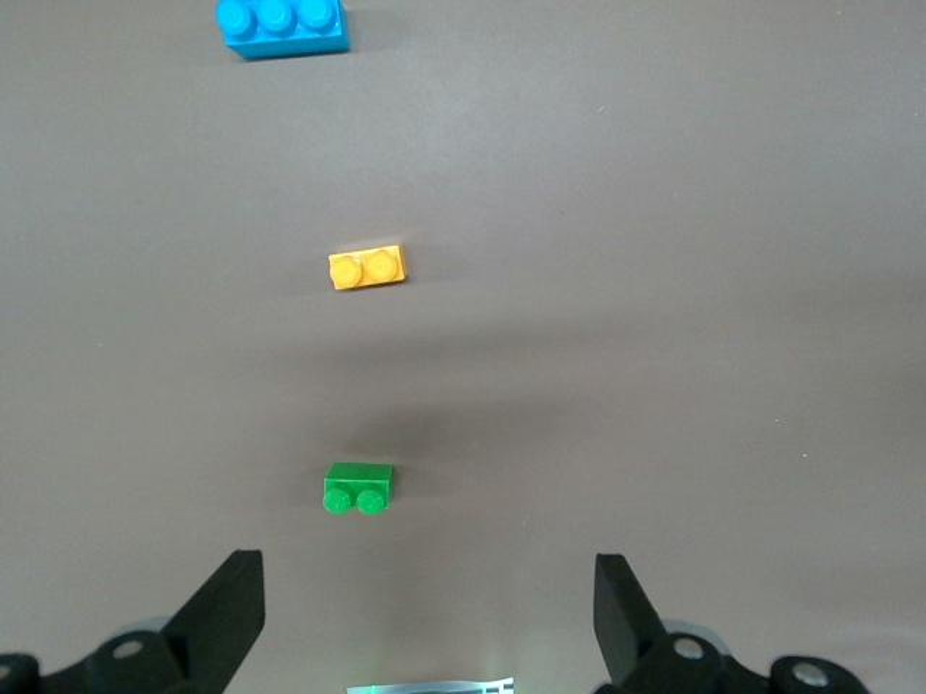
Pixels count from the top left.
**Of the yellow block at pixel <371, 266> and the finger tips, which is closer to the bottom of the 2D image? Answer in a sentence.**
The finger tips are closer to the bottom edge than the yellow block at pixel <371, 266>.

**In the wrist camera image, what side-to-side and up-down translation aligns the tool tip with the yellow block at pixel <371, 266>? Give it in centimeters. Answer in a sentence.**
Move 7 centimeters to the left and 11 centimeters up to align with the yellow block at pixel <371, 266>.

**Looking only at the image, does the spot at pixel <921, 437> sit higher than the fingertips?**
Yes.

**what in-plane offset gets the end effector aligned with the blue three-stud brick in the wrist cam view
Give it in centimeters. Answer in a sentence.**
16 centimeters to the left and 29 centimeters up should do it.

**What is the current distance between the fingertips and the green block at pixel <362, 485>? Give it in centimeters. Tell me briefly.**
39 centimeters, roughly.

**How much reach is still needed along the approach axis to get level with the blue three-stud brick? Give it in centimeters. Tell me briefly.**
Approximately 30 centimeters.

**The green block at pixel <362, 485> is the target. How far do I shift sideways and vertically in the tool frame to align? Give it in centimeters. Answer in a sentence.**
In gripper coordinates, pointing the fingers straight at the green block at pixel <362, 485> calls for a shift of 9 centimeters to the left and 10 centimeters down.

